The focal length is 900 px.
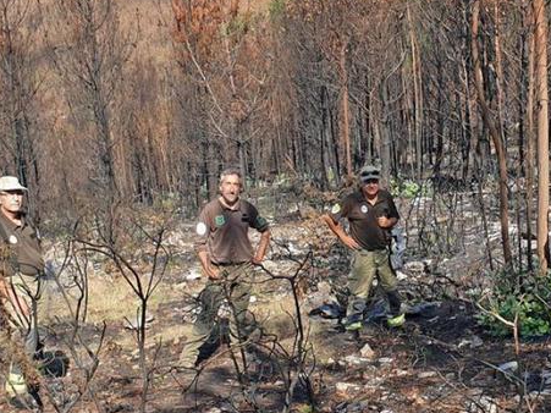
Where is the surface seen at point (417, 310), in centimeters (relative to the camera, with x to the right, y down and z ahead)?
(141, 104, 888)

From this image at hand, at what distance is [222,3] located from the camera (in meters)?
24.1

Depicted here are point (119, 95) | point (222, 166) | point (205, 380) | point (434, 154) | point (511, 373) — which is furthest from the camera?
point (119, 95)

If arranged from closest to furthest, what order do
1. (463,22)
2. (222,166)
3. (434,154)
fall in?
1. (463,22)
2. (434,154)
3. (222,166)

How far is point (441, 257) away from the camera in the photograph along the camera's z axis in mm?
11715

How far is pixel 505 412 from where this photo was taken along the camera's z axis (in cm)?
580

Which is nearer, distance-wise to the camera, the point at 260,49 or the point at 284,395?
the point at 284,395

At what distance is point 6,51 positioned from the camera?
25.7 metres

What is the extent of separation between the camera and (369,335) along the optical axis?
27.7 ft

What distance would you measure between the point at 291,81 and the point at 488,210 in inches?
691

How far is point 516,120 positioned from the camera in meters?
14.9

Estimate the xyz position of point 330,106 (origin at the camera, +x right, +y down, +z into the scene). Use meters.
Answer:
(1.69, -3.04, 27.45)

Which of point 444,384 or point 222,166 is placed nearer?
point 444,384

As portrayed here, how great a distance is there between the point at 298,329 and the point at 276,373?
1301 mm

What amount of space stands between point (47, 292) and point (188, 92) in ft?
64.3

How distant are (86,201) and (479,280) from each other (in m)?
8.96

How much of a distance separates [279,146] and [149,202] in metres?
6.28

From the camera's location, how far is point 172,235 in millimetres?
19165

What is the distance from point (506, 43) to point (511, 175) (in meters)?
8.32

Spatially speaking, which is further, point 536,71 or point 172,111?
point 172,111

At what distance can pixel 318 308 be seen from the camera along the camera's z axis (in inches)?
385

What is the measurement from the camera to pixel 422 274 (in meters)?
10.4

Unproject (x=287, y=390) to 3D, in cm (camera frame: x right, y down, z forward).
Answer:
(10, 130, 652)
